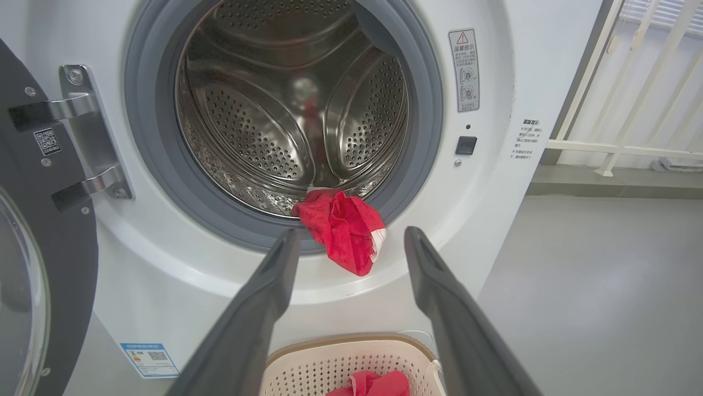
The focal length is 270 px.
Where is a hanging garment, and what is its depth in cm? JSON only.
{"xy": [353, 234], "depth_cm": 33.3}
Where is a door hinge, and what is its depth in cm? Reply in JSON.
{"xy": [88, 138], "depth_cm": 24.5}
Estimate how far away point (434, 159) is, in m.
0.315
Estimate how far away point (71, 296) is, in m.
0.232
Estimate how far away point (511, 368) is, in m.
0.051
